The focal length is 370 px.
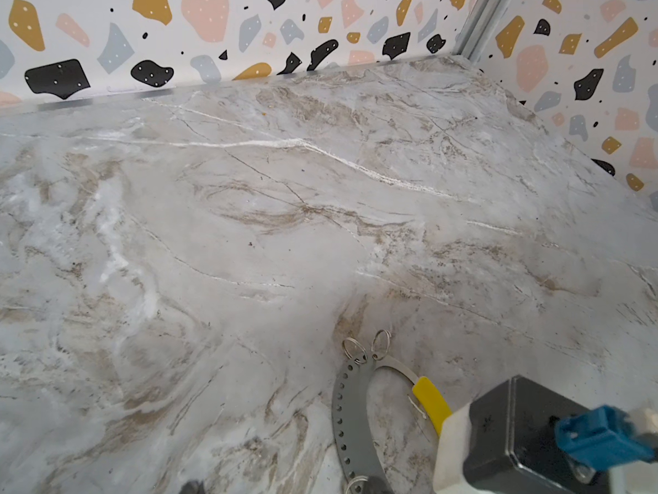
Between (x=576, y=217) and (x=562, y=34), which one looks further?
(x=562, y=34)

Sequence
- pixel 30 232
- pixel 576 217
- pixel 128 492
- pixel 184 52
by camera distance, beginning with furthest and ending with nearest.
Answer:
pixel 576 217, pixel 184 52, pixel 30 232, pixel 128 492

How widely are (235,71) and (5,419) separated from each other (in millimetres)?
450

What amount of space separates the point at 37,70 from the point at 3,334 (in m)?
0.278

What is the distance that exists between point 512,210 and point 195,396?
1.327ft

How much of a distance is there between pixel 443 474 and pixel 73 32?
46.9 centimetres

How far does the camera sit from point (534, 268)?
1.368ft

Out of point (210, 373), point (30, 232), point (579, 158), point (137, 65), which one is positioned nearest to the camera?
point (210, 373)

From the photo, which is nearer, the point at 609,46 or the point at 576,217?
the point at 576,217

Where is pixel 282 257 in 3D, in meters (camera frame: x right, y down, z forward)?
(-0.043, 0.010, 0.325)

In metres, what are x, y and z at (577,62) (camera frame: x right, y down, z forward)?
(0.370, -0.255, 0.654)

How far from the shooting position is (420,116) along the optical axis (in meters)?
0.545

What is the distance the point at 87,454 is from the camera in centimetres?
19.0

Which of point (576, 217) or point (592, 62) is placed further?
point (592, 62)

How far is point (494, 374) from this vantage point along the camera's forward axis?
1.038ft

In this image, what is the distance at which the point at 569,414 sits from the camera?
0.403ft

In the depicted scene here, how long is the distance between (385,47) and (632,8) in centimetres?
32.1

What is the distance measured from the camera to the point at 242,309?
0.281 m

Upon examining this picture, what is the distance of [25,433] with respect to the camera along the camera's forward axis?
0.186 meters

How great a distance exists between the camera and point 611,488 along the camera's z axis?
11.0 centimetres

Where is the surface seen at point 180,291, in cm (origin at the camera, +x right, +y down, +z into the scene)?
(-11.6, 3.3, 27.3)

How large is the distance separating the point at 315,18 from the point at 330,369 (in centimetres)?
45.3

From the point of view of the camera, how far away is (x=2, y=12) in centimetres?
32.1
